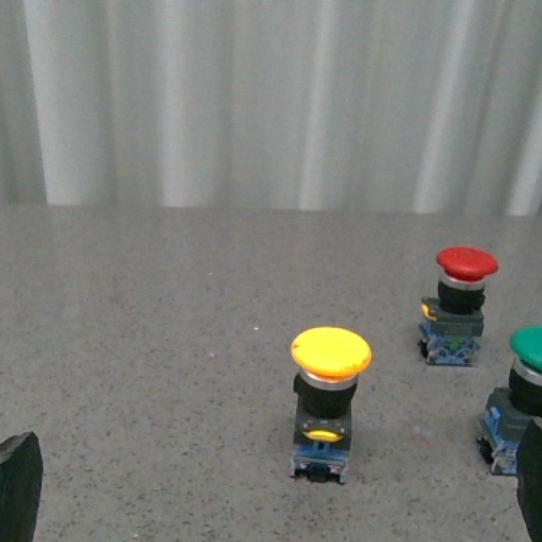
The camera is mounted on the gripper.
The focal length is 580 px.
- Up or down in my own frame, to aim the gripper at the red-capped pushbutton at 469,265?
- down
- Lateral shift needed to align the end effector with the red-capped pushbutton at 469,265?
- 15.3 centimetres right
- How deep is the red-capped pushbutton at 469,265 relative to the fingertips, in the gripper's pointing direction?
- 25.9 centimetres
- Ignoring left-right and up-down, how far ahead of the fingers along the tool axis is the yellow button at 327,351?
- 15.6 centimetres
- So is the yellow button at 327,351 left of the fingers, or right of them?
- right
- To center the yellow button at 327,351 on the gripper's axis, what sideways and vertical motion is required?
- 4.5 centimetres right, 8.0 centimetres down
